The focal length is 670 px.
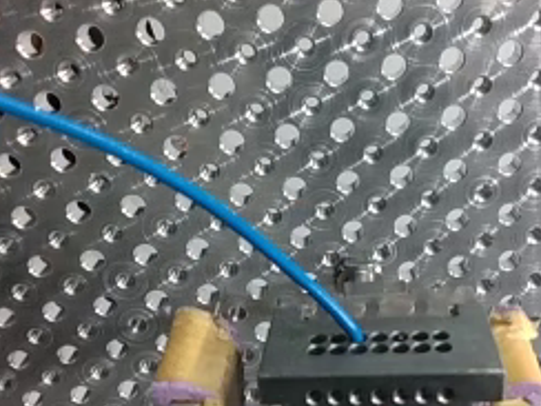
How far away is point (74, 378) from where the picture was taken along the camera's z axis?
0.993ft

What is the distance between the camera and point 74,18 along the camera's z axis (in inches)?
9.69

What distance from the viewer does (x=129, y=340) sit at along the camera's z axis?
0.295m

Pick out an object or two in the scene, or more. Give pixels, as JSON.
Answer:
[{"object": "black connector", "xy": [373, 380]}]

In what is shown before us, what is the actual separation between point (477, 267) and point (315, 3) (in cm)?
12.6

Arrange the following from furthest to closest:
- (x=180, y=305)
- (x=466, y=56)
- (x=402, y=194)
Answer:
(x=180, y=305) → (x=402, y=194) → (x=466, y=56)

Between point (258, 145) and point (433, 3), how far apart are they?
0.083m

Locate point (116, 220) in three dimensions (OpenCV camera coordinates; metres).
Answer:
(-0.061, 0.007, 0.275)

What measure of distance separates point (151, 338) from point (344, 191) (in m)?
0.106

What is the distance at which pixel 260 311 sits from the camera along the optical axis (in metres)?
0.277

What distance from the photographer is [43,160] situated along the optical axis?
26.7 centimetres

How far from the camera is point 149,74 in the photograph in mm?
252

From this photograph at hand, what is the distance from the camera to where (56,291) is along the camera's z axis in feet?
0.943

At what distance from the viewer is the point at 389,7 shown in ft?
0.788

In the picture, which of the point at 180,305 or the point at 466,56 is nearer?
the point at 466,56

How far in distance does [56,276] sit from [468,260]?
17.1 centimetres

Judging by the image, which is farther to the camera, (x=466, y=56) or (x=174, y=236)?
(x=174, y=236)

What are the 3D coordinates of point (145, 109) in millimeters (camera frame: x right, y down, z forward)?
(-46, -34, 257)
